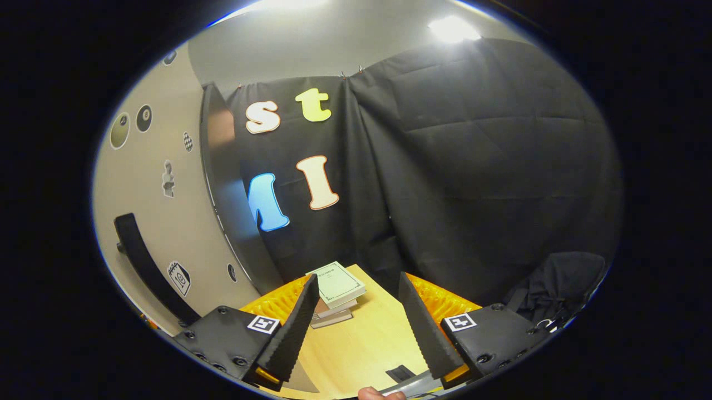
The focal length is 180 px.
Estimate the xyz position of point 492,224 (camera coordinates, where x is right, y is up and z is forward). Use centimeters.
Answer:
(58.6, -9.7, 60.8)

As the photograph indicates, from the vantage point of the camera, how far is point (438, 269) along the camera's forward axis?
0.829m

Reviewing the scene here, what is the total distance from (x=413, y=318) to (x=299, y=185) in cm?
88.1

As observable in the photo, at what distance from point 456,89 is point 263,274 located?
43.94 inches

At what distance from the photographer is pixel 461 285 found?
0.744 m

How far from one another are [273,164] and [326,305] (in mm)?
758

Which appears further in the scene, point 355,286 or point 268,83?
point 268,83

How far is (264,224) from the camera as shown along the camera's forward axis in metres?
0.771

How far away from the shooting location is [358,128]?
95.9cm

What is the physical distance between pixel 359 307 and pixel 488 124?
3.309 feet

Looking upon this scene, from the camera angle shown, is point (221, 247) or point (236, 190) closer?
point (221, 247)

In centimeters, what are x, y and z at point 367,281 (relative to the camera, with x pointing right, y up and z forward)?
(5.0, -42.2, 77.7)

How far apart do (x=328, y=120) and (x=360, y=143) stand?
0.255 meters

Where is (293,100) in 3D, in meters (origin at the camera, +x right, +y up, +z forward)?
(-0.374, 0.694, 0.829)

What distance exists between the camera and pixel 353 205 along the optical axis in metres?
1.020

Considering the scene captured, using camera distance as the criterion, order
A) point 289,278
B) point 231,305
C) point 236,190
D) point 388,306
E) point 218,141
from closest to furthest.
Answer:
point 231,305, point 218,141, point 236,190, point 388,306, point 289,278

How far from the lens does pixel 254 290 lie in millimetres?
338

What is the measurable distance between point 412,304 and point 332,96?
1219mm

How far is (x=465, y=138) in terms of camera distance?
600mm

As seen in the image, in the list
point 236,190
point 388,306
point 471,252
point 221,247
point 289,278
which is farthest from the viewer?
point 289,278

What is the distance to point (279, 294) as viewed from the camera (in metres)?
0.100

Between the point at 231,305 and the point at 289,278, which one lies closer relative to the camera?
the point at 231,305

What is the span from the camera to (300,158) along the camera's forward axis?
874mm
